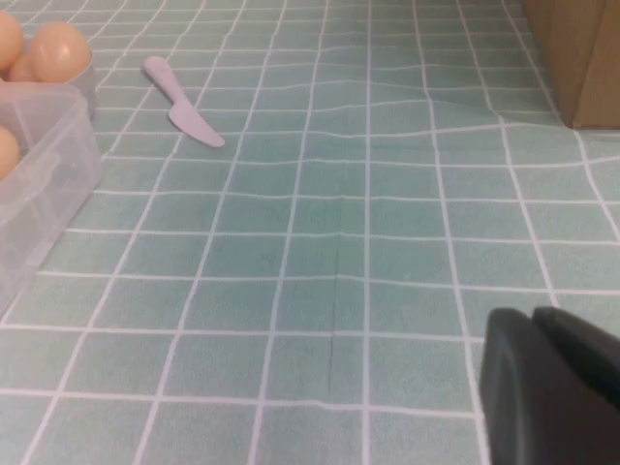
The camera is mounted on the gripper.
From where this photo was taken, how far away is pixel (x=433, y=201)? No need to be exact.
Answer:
Estimated at 15 in.
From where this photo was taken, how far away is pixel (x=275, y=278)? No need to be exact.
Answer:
Estimated at 13 in.
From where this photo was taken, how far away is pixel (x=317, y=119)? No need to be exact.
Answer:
Estimated at 18 in.
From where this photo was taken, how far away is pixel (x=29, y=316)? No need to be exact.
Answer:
Estimated at 12 in.
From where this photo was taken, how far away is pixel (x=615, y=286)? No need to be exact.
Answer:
Estimated at 12 in.
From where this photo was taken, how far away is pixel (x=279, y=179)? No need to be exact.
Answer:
Estimated at 16 in.
